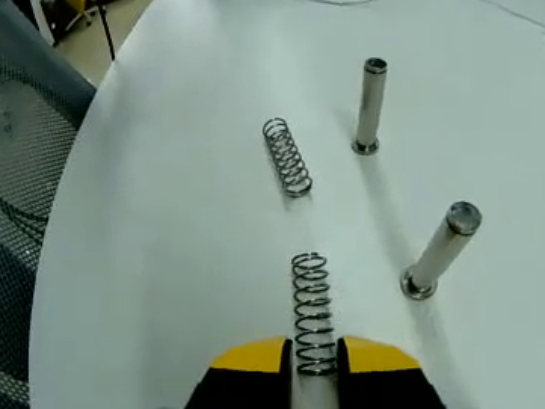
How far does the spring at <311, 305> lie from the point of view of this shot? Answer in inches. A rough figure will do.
5 in

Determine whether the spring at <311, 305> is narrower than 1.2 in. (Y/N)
Y

